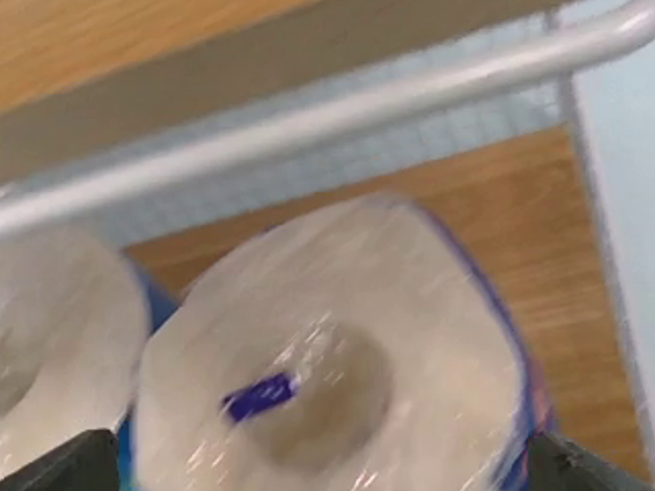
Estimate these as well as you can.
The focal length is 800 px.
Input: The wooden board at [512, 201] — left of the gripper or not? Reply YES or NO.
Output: NO
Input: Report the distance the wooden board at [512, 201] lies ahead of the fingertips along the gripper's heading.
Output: 182 millimetres
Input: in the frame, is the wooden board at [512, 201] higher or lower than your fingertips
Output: higher
